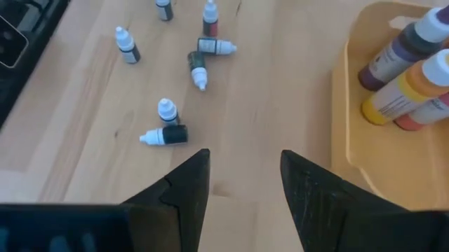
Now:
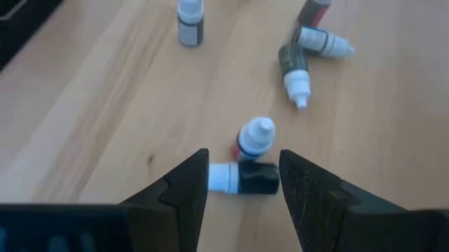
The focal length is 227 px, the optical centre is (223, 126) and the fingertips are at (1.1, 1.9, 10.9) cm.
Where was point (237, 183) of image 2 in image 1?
[162, 138]
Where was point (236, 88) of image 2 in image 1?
[163, 84]
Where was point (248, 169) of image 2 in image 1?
[168, 130]
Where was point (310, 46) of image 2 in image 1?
[206, 50]
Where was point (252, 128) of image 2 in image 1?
[160, 105]
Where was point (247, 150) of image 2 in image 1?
[164, 118]
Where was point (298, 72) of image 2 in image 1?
[197, 69]
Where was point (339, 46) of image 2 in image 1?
[225, 47]
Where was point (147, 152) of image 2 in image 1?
[113, 130]
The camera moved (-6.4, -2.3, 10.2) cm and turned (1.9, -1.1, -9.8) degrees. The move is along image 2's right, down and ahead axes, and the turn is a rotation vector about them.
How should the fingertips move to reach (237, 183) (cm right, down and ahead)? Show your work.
In image 1: (162, 138)
Lens distortion: small
With the camera's turn undone = (162, 138) rotated by (-1.9, 1.1, 9.8) degrees = (165, 135)
Parallax in x = 165 − 237 = -72 px
Pixels from centre = 165 − 223 = -58 px
Depth = (focal length × move right − pixels from centre × move ahead) / parallax = (227 × (-6.4) − (-58) × 10.2) / (-72) = (-1452.8 − (-591.6)) / (-72) = -861.2 / (-72) = 12.0 cm
Right of the camera = (x − centre x) × depth / focal length = (237 − 223) × 12.0 / 227 = 0.7 cm
Down from the camera = (y − centre y) × depth / focal length = (183 − 126) × 12.0 / 227 = 3.0 cm
Offset = (right, down, depth) − fingertips = (0.7, 3.0, 12.0) − (1.1, 1.9, 10.9) = (-0.4, 1.1, 1.1) cm
Between the fingers? maybe
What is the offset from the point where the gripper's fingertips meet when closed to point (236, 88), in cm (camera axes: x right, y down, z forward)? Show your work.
In image 1: (163, 84)
Lens distortion: small
With the camera's turn undone = (163, 84) rotated by (-1.9, 1.1, 9.8) degrees = (175, 83)
Parallax in x = 175 − 236 = -61 px
Pixels from centre = 175 − 223 = -48 px
Depth = (focal length × move right − pixels from centre × move ahead) / parallax = (227 × (-6.4) − (-48) × 10.2) / (-61) = (-1452.8 − (-489.6)) / (-61) = -963.2 / (-61) = 15.8 cm
Right of the camera = (x − centre x) × depth / focal length = (236 − 223) × 15.8 / 227 = 0.9 cm
Down from the camera = (y − centre y) × depth / focal length = (88 − 126) × 15.8 / 227 = -2.6 cm
Offset = (right, down, depth) − fingertips = (0.9, -2.6, 15.8) − (1.1, 1.9, 10.9) = (-0.2, -4.5, 4.9) cm
Between the fingers? no
